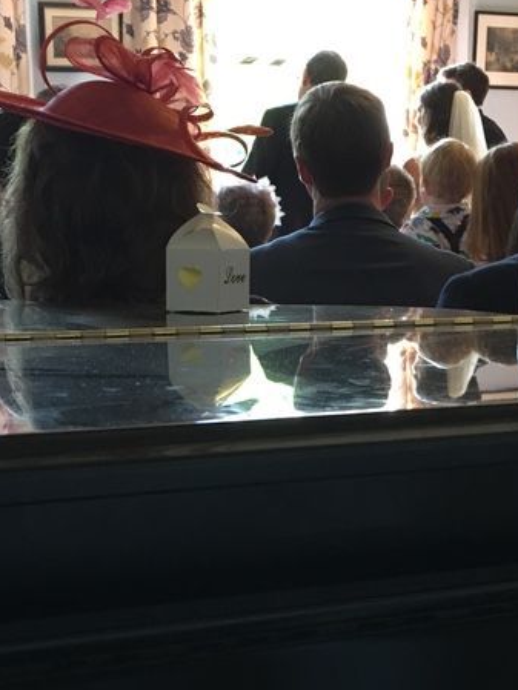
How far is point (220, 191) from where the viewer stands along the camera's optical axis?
13.9 feet

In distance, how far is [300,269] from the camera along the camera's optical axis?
10.8 feet

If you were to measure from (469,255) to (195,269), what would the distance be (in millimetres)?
2383

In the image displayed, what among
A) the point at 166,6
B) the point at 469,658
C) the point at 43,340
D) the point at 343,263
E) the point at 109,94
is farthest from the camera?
the point at 166,6

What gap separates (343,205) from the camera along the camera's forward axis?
11.2ft

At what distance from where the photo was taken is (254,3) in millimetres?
8130

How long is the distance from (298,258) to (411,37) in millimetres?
5283

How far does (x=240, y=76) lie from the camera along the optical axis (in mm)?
8068

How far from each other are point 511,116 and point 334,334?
740 centimetres

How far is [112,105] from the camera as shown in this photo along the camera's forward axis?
2.27 metres

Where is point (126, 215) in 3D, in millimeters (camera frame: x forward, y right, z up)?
(2361, -219, 212)

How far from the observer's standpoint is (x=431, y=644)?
878mm

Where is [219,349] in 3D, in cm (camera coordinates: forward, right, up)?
(135, -4, -1)

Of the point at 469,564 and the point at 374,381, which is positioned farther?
the point at 374,381

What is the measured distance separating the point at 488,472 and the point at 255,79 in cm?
742

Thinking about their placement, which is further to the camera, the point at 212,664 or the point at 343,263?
the point at 343,263

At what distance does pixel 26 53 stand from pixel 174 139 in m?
5.43

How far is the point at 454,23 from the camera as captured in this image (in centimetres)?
840

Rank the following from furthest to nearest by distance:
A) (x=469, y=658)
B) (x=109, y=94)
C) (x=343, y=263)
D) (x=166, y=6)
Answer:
(x=166, y=6), (x=343, y=263), (x=109, y=94), (x=469, y=658)

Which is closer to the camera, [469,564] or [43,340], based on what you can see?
[469,564]

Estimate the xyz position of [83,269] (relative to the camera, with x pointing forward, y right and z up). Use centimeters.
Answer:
(235, -29, 12)

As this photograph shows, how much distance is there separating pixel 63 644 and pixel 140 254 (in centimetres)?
163

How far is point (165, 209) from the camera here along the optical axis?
236 cm
